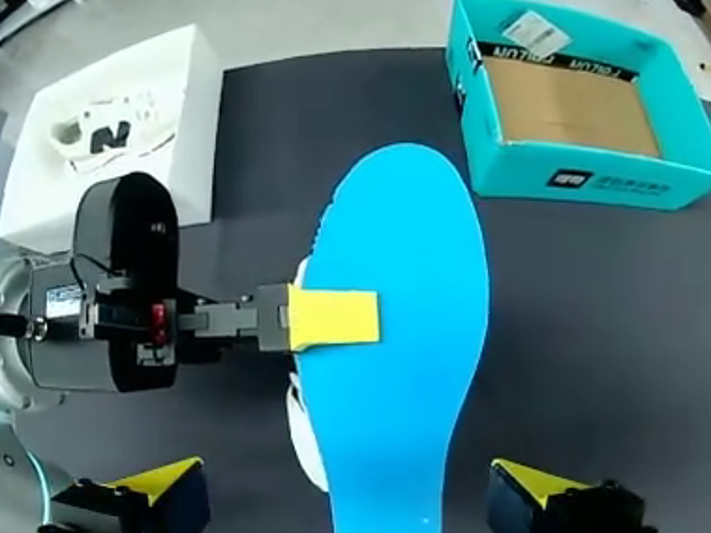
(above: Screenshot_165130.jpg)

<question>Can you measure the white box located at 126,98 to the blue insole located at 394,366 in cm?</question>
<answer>Estimated: 65.5 centimeters.</answer>
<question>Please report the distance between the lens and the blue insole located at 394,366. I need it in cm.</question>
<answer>17.0 centimeters.</answer>
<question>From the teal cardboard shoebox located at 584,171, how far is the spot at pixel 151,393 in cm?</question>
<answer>The distance is about 69.6 centimeters.</answer>
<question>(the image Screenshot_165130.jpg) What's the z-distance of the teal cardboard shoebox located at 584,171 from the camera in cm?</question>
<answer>44.9 centimeters or so.</answer>
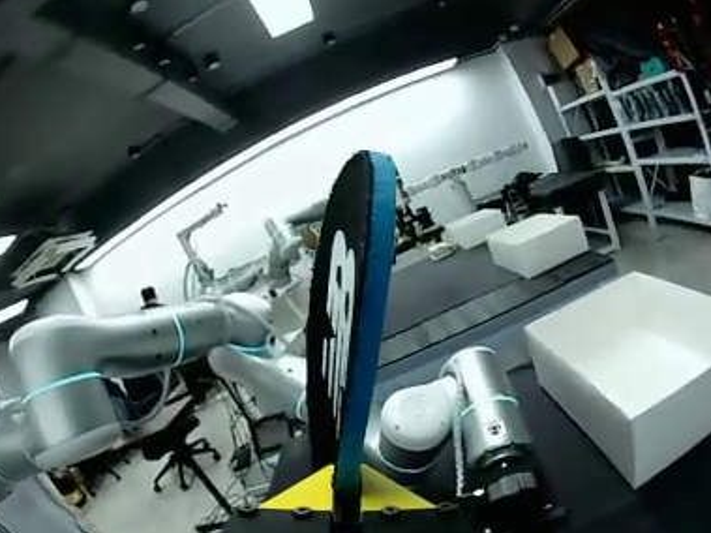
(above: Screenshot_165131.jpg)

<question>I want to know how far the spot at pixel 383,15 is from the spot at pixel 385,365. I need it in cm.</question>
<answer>Straight line: 436.0 centimeters.</answer>
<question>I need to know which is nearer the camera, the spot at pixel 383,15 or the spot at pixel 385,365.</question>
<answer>The spot at pixel 385,365.</answer>
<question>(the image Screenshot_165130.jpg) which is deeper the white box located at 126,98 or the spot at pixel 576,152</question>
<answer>the white box located at 126,98</answer>
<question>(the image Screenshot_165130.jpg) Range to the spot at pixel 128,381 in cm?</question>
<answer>15.5 centimeters from the camera.</answer>
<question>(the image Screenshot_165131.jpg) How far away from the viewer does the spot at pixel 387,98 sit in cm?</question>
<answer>Its depth is about 444.8 centimeters.</answer>
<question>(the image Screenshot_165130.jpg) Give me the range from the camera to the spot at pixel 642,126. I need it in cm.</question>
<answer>Depth: 56.4 centimeters.</answer>
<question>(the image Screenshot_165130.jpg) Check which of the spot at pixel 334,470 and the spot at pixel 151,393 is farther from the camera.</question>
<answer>That would be the spot at pixel 151,393.</answer>
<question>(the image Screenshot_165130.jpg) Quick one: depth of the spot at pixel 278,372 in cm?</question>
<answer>51.6 centimeters.</answer>
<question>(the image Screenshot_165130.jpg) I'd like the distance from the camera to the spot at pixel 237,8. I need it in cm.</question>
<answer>Estimated at 173.0 centimeters.</answer>
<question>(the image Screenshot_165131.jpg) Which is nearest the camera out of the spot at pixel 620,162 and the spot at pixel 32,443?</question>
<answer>Should be the spot at pixel 32,443.</answer>
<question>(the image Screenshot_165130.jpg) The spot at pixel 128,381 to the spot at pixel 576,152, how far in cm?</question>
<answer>Just about 48.6 centimeters.</answer>
